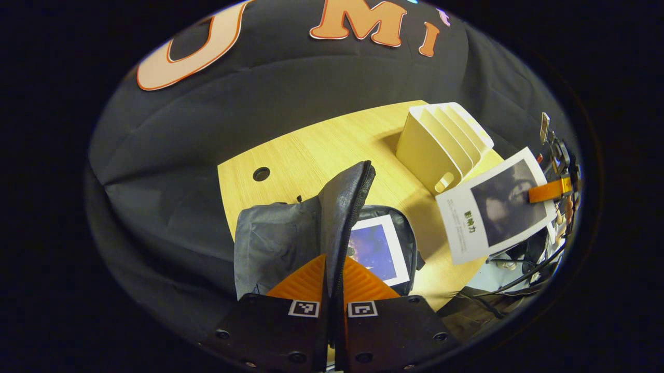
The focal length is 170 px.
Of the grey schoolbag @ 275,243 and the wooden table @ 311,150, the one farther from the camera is the wooden table.
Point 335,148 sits 21.0 inches from the camera.
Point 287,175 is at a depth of 18.7 inches.
